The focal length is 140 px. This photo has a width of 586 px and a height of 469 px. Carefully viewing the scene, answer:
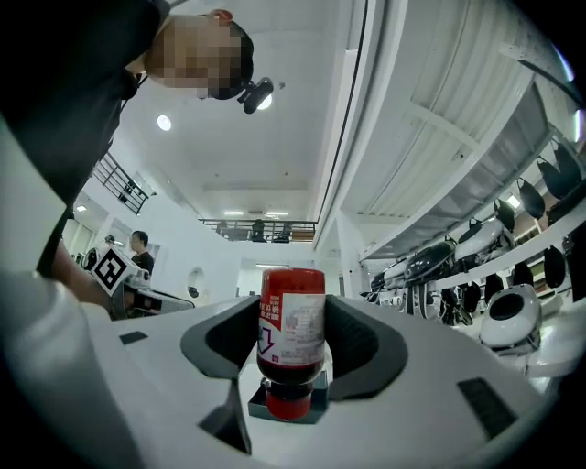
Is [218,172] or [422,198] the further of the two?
[218,172]

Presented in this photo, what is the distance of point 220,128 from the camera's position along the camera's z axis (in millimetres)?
3742

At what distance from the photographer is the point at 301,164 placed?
5.067 m

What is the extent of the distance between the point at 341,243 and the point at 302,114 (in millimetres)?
3808

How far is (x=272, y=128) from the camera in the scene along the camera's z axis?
3.844 meters

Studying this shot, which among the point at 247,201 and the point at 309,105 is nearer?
the point at 309,105

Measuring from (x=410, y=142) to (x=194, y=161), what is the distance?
6787 millimetres

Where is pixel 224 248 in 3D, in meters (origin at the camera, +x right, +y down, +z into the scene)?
(-1.499, 0.391, 2.818)

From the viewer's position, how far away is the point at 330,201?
2312mm

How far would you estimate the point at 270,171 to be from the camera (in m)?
5.499

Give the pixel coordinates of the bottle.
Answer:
(293, 330)

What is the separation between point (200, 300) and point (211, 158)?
5150mm

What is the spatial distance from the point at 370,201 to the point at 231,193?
6.412 meters

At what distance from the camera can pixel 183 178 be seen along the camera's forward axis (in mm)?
5226

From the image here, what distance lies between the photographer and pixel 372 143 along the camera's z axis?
3.568 ft

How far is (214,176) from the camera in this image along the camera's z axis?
5.524 m

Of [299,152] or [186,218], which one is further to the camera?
[299,152]

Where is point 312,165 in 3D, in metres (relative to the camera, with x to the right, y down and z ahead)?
(0.714, -2.511, 5.038)
